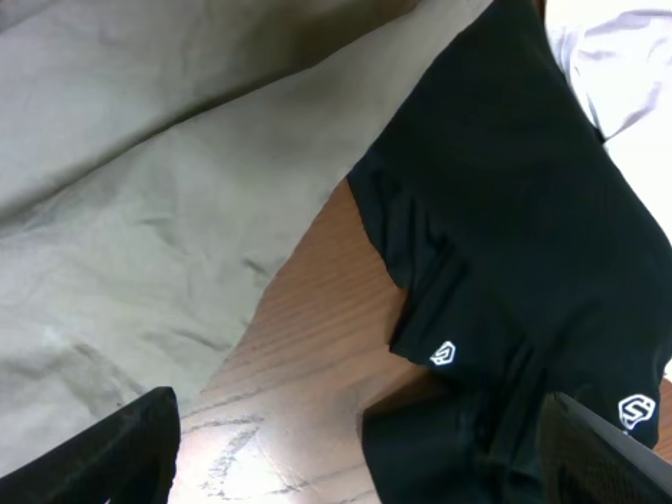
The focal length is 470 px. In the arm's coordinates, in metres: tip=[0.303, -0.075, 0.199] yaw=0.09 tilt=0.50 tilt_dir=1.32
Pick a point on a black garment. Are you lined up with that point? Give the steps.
Black garment: pixel (536, 244)
Where the gripper would land: (303, 322)
Gap right in the picture ~ 0.125 m
Gap up in the picture ~ 0.048 m
Picture right, in the arm's axes = (cos(yaw), sin(yaw)) = (cos(0.09), sin(0.09)) = (0.996, 0.090)
Picture up, in the arm's axes = (-sin(yaw), cos(yaw)) = (-0.090, 0.996)
Move = gap right * picture right + gap up * picture up = 0.125 * (0.996, 0.090) + 0.048 * (-0.090, 0.996) = (0.120, 0.059) m
New position = tip + move = (0.303, -0.075) + (0.120, 0.059) = (0.423, -0.016) m
Length of the move = sqrt(0.120**2 + 0.059**2) = 0.134 m
Lined up (within 0.02 m)? 0.134 >= 0.02, so no
